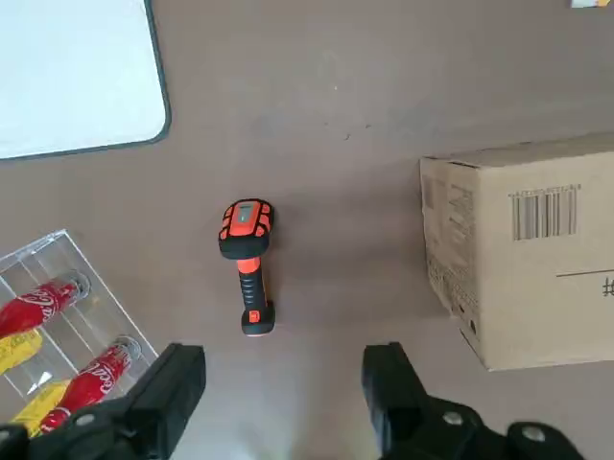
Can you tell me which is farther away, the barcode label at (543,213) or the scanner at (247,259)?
It would be the scanner.
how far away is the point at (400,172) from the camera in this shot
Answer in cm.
About 54.9 centimetres.
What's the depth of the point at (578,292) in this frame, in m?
The camera is 0.338 metres from the point at (578,292).
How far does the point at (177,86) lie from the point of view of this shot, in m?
It's roughly 0.539 metres from the lens.
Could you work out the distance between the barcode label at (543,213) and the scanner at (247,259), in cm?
They're about 34.0 centimetres apart.
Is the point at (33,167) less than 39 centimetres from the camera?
No.
